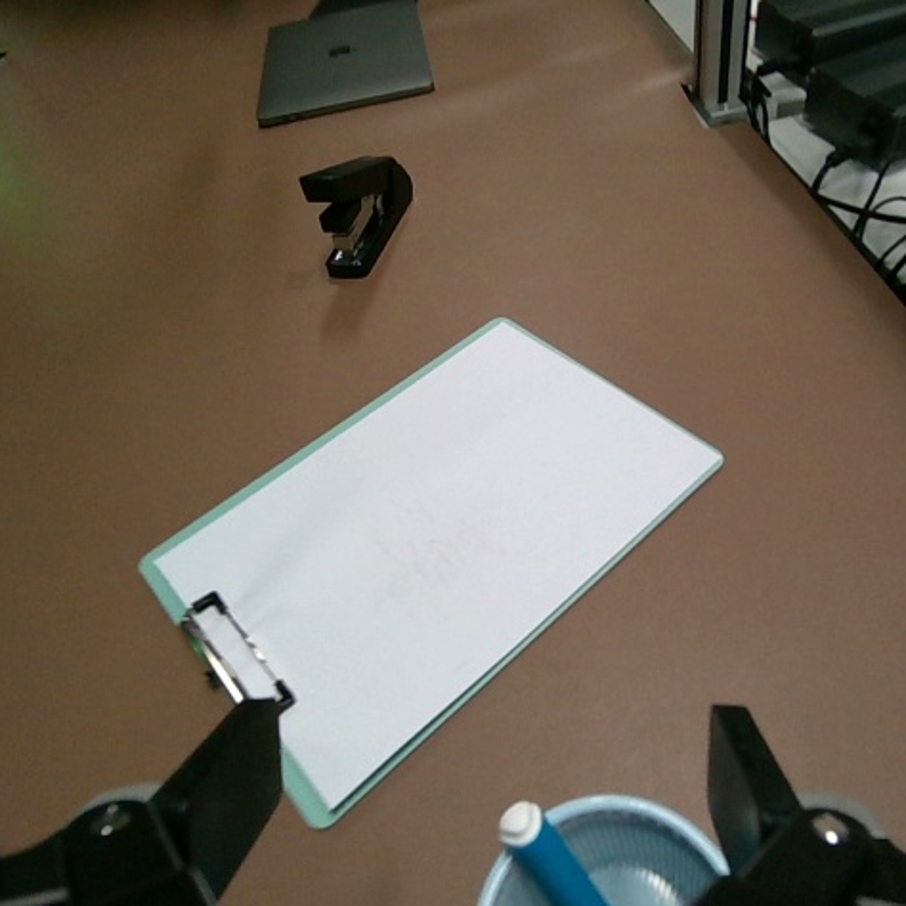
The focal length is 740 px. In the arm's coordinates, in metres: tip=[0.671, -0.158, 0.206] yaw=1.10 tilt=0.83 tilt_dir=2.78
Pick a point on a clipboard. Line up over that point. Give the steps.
Clipboard: at (377, 574)
Where the gripper would land: (551, 829)
Error right in the image ≈ -0.113 m
Error up in the image ≈ 0.170 m
Image right, in the arm's axes = (cos(yaw), sin(yaw)) = (cos(1.10), sin(1.10)) = (0.454, 0.891)
Image up, in the arm's axes = (-sin(yaw), cos(yaw)) = (-0.891, 0.454)
Move = error right × image right + error up × image up = -0.113 × (0.454, 0.891) + 0.170 × (-0.891, 0.454) = (-0.203, -0.024) m
Target = tip + move = (0.671, -0.158) + (-0.203, -0.024) = (0.468, -0.182) m
Distance to move = √((-0.203)² + (-0.024)²) = 0.204 m
Lined up before the move (within 0.02 m)? 0.204 ≥ 0.02, so no
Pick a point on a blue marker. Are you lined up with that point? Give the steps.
Blue marker: at (534, 841)
Where the gripper would land: (551, 829)
Error right in the image ≈ -0.006 m
Error up in the image ≈ -0.004 m
Image right, in the arm's axes = (cos(yaw), sin(yaw)) = (cos(1.10), sin(1.10)) = (0.454, 0.891)
Image up, in the arm's axes = (-sin(yaw), cos(yaw)) = (-0.891, 0.454)
Move = error right × image right + error up × image up = -0.006 × (0.454, 0.891) + (-0.004) × (-0.891, 0.454) = (0.001, -0.007) m
Target = tip + move = (0.671, -0.158) + (0.001, -0.007) = (0.672, -0.165) m
Distance to move = √(0.001² + (-0.007)²) = 0.007 m
Lined up (within 0.02 m)? 0.007 < 0.02, so yes
